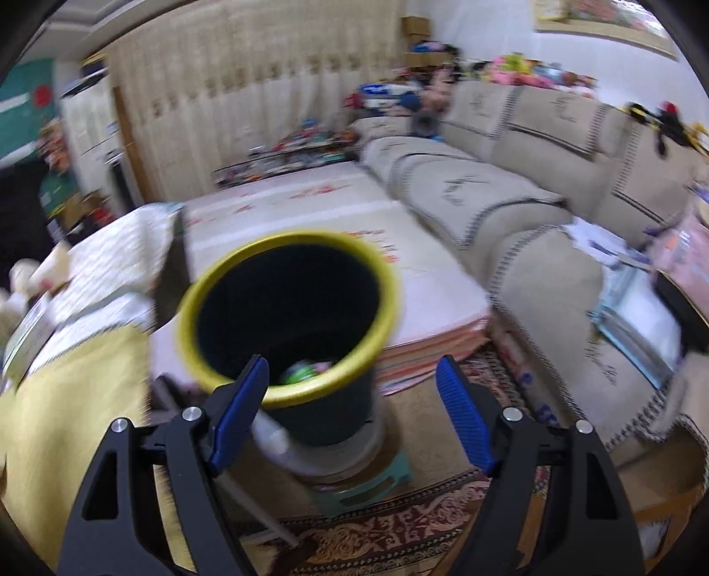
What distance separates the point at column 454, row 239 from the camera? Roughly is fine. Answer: Roughly 94 centimeters from the viewpoint.
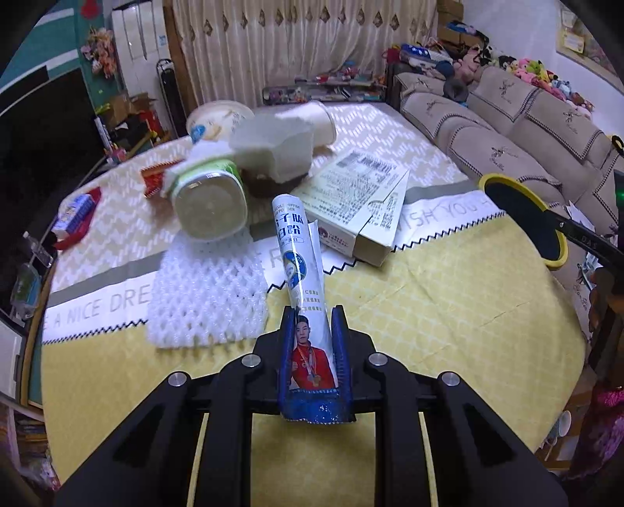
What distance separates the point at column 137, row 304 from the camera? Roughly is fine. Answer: Roughly 17 centimeters from the viewpoint.
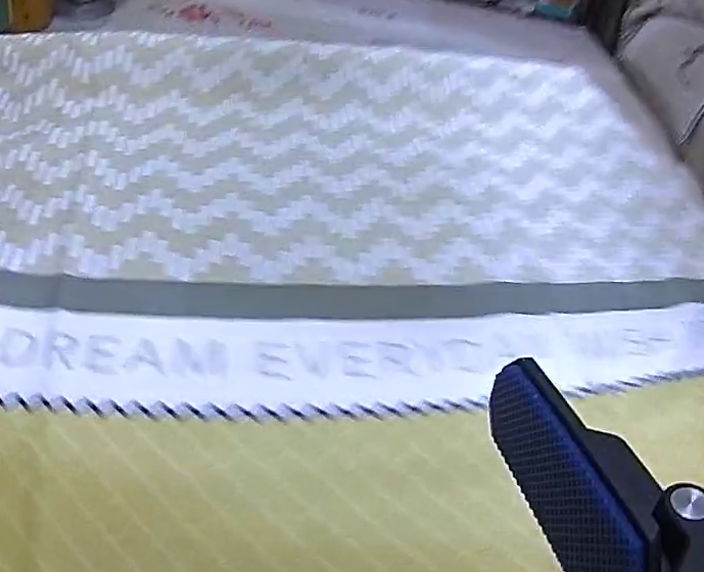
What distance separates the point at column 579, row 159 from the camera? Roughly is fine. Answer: Roughly 43 centimeters from the viewpoint.
